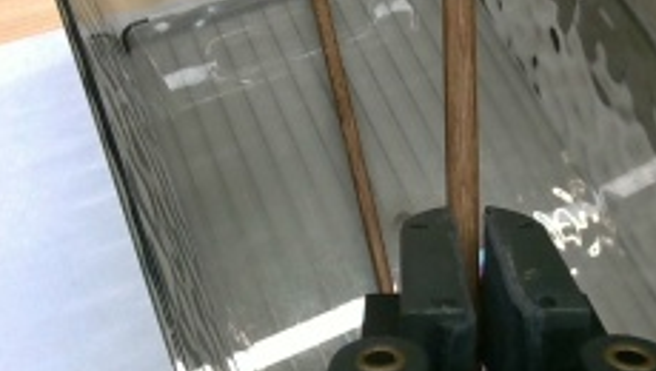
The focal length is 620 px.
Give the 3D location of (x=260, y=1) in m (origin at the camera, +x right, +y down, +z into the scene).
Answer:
(-0.028, -0.080, 0.280)

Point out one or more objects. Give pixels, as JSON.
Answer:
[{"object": "thin brown wooden chopstick", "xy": [460, 47]}]

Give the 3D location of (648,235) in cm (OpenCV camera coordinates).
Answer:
(11.3, 1.7, 20.4)

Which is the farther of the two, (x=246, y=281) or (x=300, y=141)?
(x=300, y=141)

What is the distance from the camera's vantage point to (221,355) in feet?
0.672

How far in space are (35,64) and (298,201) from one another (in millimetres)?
125

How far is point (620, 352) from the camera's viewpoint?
0.218 ft

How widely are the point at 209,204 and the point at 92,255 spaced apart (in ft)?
0.147

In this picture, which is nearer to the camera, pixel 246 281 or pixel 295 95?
pixel 246 281

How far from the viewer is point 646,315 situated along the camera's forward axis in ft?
0.686

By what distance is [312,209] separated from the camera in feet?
0.778

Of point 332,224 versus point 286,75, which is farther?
point 286,75

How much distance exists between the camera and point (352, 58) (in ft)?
0.868

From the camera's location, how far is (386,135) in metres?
0.248

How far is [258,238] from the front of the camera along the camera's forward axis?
0.234 meters

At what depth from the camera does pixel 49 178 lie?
25.1cm

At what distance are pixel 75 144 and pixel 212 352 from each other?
0.115 metres
